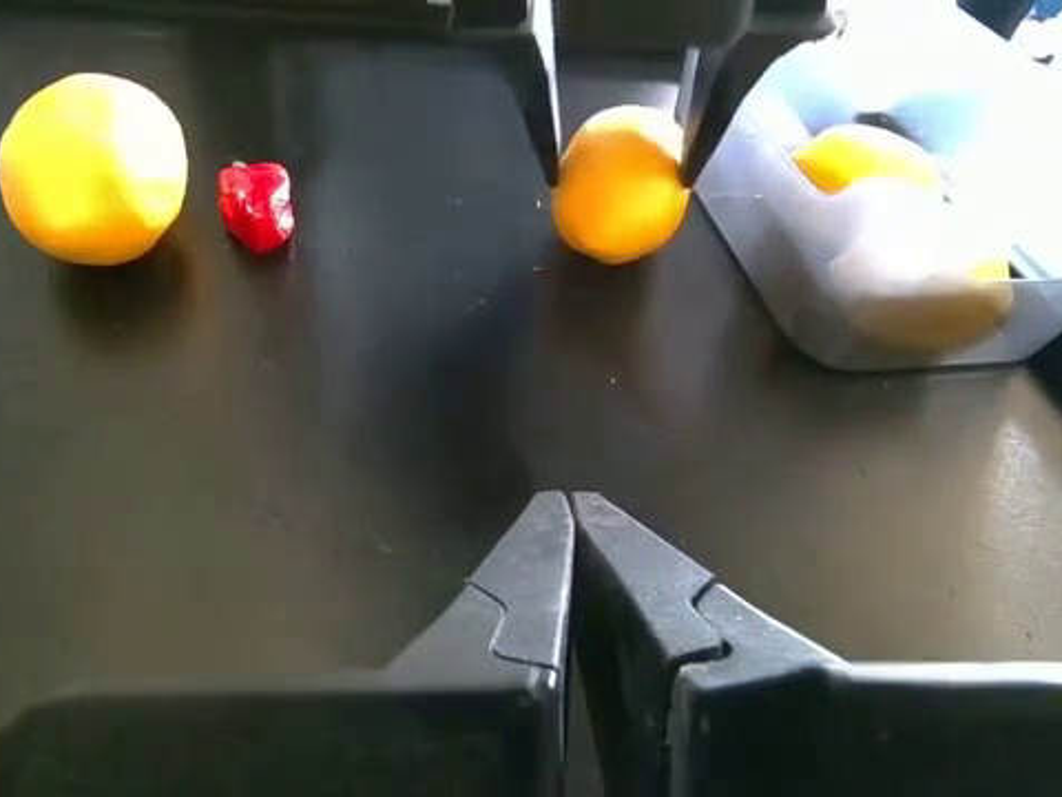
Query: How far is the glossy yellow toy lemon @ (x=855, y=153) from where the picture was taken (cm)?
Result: about 29.1 cm
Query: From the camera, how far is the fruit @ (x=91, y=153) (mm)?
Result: about 229 mm
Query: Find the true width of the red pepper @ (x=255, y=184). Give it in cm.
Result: about 2.6 cm
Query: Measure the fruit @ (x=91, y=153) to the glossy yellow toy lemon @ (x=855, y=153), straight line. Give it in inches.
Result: about 11.1 in
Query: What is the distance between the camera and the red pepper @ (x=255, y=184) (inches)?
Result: about 10.7 in
